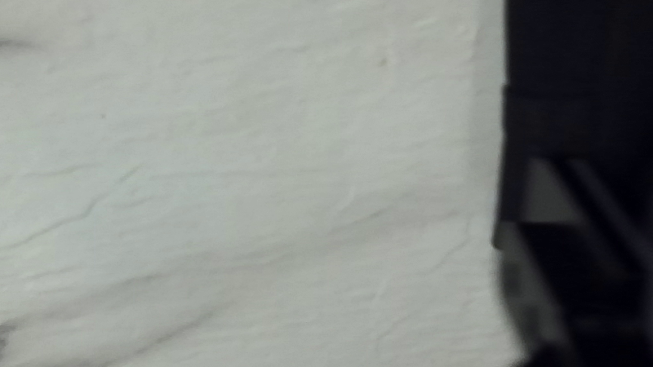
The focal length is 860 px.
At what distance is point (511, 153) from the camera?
182mm

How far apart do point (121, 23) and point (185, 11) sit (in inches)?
0.48

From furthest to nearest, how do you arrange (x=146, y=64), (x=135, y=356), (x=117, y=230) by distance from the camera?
(x=135, y=356)
(x=117, y=230)
(x=146, y=64)

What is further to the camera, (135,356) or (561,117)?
(135,356)

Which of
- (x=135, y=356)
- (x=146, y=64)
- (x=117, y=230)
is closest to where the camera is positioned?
(x=146, y=64)

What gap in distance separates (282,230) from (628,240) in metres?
0.082

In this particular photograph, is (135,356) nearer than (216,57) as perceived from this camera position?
No

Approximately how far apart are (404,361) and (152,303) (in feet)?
0.217

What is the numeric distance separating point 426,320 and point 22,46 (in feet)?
0.375

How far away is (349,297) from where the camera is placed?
20.5 centimetres

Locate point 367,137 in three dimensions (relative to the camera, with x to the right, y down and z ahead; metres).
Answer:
(0.008, -0.009, 0.180)

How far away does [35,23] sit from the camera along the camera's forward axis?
156mm

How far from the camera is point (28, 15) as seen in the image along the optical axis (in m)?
0.155

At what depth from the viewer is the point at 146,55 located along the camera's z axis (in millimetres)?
163

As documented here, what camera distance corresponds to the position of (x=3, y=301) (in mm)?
194

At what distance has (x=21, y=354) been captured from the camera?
8.08 inches

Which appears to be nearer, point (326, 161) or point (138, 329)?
point (326, 161)

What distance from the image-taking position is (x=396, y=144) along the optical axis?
181 millimetres

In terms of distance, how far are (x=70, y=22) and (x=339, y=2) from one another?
50 millimetres

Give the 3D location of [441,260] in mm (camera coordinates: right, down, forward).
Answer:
(26, 18, 201)

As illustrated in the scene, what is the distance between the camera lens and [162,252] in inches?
7.52

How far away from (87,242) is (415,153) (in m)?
0.074

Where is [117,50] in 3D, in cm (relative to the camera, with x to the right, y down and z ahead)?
(-4.0, -2.5, 16.2)
